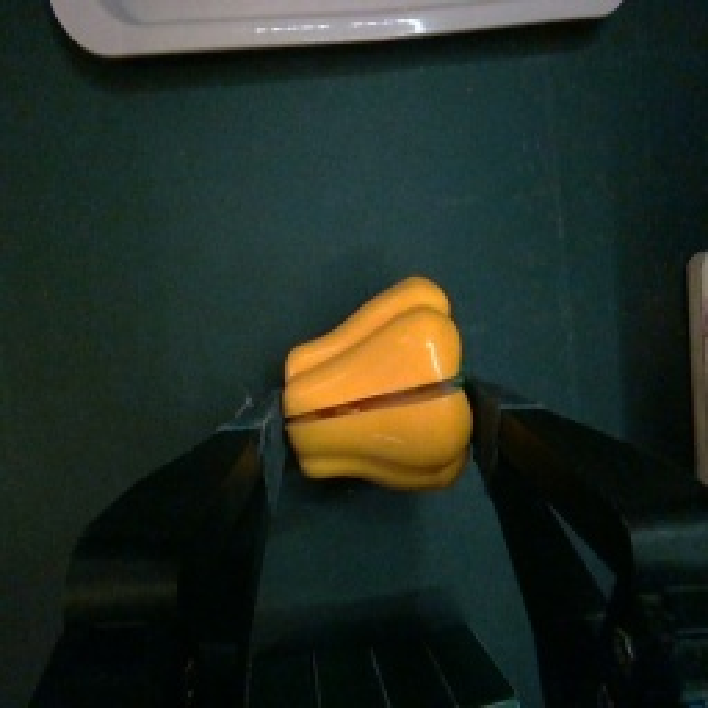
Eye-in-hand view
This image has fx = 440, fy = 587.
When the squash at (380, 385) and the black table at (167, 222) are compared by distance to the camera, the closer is the squash.
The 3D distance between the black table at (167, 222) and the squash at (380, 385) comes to 3.7 in.
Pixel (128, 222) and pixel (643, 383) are 8.6 in apart.
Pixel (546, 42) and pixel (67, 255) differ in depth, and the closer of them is pixel (67, 255).
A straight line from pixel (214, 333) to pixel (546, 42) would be 6.7 in long.
